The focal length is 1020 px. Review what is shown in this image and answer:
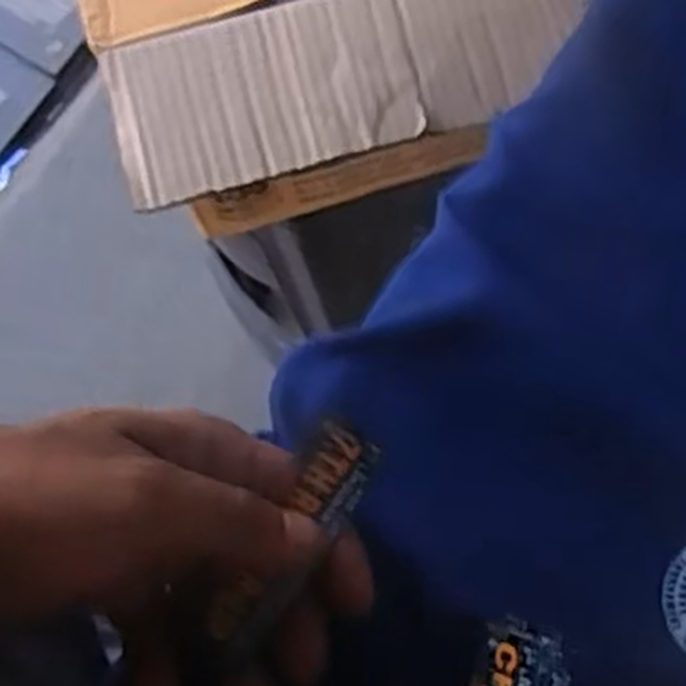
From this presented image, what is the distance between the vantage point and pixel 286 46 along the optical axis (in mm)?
599

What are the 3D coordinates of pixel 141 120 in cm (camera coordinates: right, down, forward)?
(-10.7, -11.7, 58.9)

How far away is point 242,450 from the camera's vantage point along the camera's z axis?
0.31 m

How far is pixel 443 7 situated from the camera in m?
0.59

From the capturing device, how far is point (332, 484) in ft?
1.03

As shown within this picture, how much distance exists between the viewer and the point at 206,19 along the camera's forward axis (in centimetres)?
60.7

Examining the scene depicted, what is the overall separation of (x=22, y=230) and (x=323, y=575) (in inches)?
51.91

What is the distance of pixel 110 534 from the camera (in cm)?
27.3

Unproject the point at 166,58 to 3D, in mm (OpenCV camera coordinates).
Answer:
(-95, -155, 608)

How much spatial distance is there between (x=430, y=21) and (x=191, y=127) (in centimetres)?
14.3

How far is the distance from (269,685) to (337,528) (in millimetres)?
52

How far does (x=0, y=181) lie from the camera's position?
1.61m

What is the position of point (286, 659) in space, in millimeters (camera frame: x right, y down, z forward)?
(-17, 98, 308)

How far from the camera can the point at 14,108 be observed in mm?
1641

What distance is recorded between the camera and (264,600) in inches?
12.36
